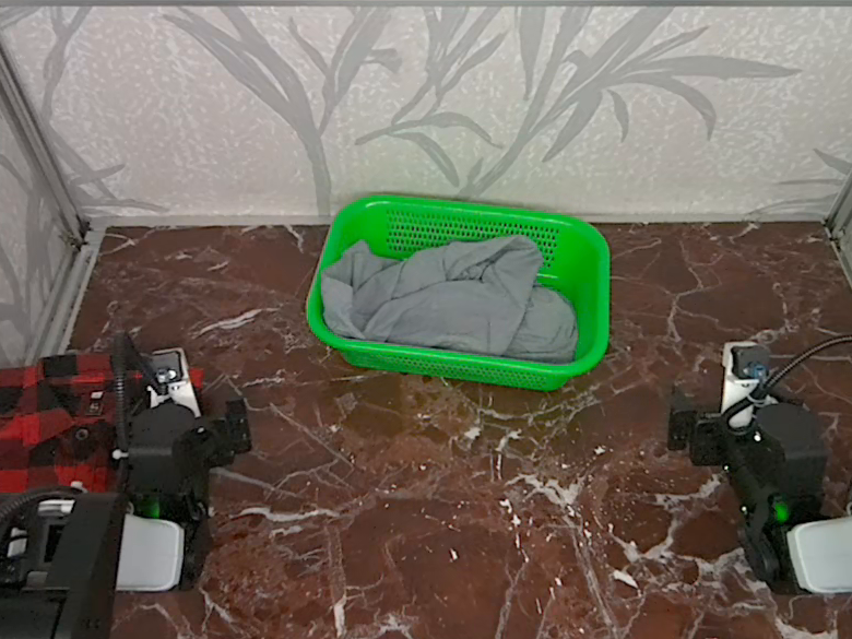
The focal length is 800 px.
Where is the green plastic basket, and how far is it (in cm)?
(471, 294), 109.3 cm
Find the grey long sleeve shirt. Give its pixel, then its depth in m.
(481, 296), 1.092 m
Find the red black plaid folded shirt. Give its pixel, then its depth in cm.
(51, 422), 91.6 cm
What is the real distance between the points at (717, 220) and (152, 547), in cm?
98.4
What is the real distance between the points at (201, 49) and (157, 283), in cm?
34.2
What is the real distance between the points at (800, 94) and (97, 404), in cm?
101.8
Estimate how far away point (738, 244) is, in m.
1.227
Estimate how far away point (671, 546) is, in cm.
92.2
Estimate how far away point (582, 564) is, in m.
0.908
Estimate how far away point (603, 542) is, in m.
0.926
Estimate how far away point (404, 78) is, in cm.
110.0
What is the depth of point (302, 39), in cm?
105.4
